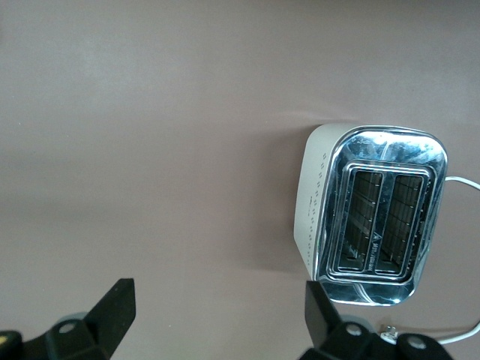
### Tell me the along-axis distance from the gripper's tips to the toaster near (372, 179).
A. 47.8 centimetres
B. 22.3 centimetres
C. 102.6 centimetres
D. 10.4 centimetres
B

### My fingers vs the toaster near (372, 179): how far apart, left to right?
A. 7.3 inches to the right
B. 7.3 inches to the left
A

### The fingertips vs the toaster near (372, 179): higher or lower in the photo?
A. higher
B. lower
B

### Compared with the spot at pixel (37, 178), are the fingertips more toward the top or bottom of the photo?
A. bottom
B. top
A

